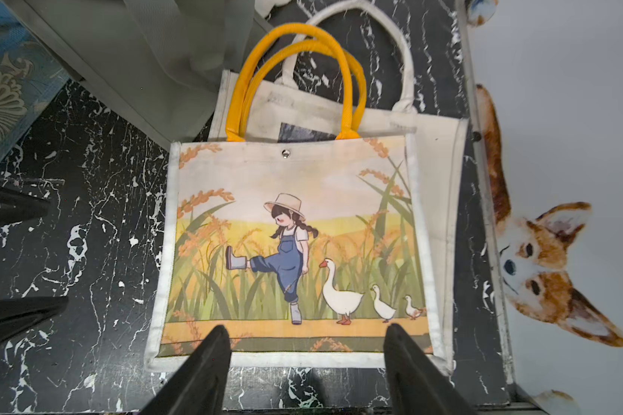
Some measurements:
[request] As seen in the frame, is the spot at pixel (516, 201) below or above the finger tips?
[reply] above
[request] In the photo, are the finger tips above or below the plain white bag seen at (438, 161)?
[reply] below
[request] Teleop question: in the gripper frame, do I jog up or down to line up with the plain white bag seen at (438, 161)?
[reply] down
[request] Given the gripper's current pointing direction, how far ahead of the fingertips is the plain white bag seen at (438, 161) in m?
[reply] 0.274
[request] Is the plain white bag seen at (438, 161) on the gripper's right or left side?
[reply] right
